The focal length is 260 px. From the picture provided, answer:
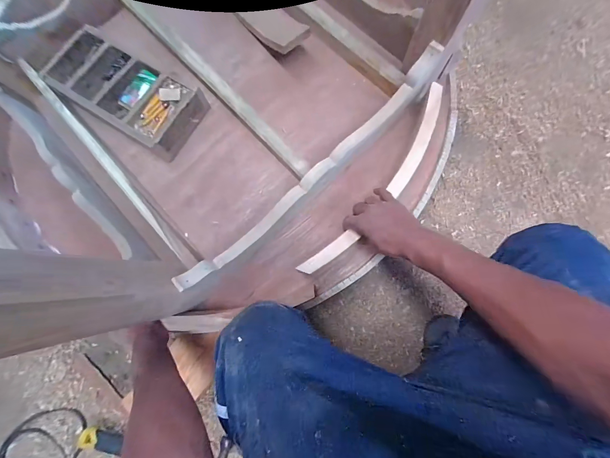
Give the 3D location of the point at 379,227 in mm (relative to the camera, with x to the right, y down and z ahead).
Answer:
(120, -3, 426)

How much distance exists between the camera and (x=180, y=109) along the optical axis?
607mm

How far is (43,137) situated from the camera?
60.8 centimetres

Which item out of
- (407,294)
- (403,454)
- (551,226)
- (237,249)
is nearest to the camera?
(403,454)

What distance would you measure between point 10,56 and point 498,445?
117.6 cm

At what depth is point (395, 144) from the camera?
0.636 m

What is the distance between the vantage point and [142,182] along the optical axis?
0.644m

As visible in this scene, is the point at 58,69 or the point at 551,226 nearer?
the point at 551,226

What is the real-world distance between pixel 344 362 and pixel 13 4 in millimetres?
1134

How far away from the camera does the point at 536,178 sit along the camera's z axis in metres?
0.672

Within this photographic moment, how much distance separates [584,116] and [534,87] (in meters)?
0.143

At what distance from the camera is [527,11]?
73.7 cm

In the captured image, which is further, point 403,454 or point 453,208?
point 453,208

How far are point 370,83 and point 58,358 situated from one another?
104.5cm

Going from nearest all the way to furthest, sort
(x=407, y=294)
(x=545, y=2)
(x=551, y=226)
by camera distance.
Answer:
(x=551, y=226) → (x=407, y=294) → (x=545, y=2)

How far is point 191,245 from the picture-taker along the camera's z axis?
1.993ft

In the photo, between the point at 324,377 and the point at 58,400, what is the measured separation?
75.0cm

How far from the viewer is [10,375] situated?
707 millimetres

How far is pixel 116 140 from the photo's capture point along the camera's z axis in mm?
712

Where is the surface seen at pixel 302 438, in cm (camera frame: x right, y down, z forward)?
(-0.3, 25.9, 32.6)

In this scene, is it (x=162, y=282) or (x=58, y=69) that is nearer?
(x=162, y=282)

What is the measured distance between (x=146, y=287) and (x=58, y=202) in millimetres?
551

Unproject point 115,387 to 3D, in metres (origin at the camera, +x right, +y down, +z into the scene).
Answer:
(-0.478, 0.399, 0.663)
